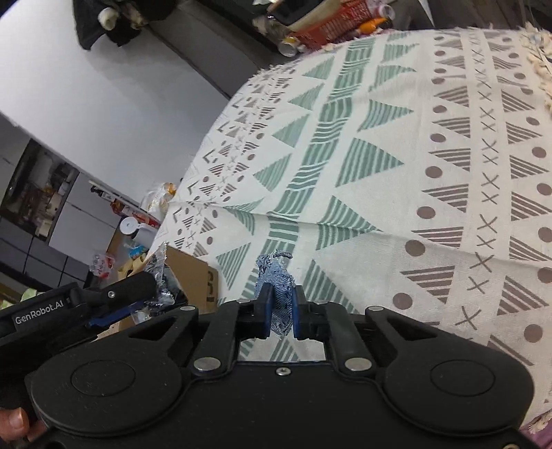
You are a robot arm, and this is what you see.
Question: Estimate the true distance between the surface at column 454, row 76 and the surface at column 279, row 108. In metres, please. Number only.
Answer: 0.320

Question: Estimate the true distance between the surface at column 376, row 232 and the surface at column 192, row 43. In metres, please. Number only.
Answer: 1.543

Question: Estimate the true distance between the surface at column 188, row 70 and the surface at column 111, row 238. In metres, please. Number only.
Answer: 1.823

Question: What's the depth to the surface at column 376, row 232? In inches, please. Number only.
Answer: 8.9

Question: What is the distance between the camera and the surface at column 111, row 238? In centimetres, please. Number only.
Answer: 221.3

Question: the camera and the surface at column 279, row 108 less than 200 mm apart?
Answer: no

